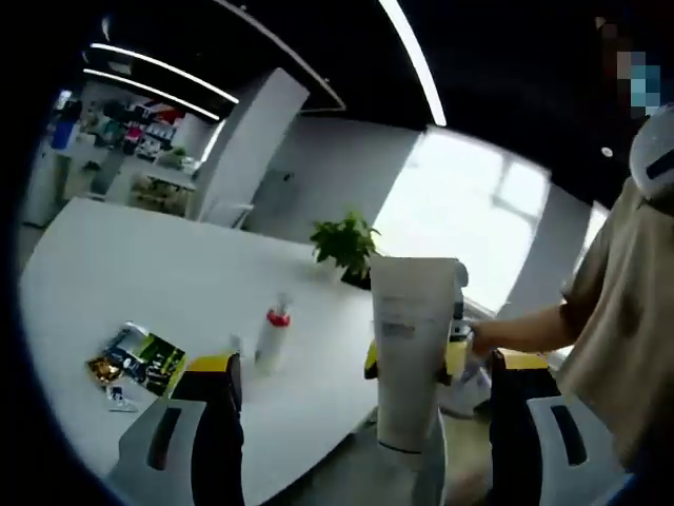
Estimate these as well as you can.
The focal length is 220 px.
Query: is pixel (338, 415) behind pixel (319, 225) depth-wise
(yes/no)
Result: no
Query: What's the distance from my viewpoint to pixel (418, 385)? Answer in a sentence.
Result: The picture puts pixel (418, 385) at a depth of 12.9 centimetres.
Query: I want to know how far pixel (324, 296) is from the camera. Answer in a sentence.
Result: Relative to the camera, pixel (324, 296) sits at a depth of 92.4 centimetres.
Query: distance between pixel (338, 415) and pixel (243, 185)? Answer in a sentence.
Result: Between pixel (338, 415) and pixel (243, 185), the distance is 291.7 centimetres.
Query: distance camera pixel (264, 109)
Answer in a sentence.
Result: Pixel (264, 109) is at a depth of 210.3 centimetres.
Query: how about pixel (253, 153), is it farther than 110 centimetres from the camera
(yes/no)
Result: yes
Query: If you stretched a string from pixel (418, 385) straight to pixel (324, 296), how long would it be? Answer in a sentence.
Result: A string stretched from pixel (418, 385) to pixel (324, 296) would measure 81.9 centimetres.
